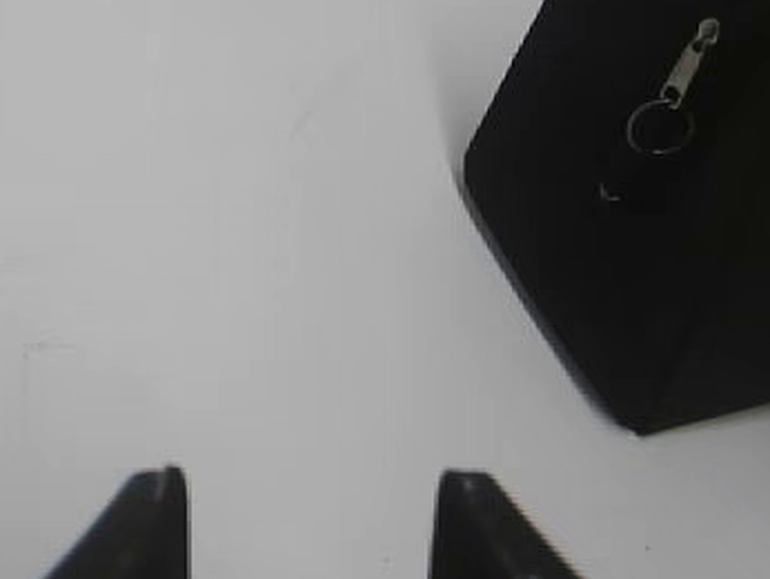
1. Within the frame, could more equal-width items be lined up side by side to the right of the bag at (735, 201) than to its left?
no
2. Viewing the camera frame through a mirror by mistake, on which side of the gripper would the silver zipper at (679, 79) seem to be, right or left?
left
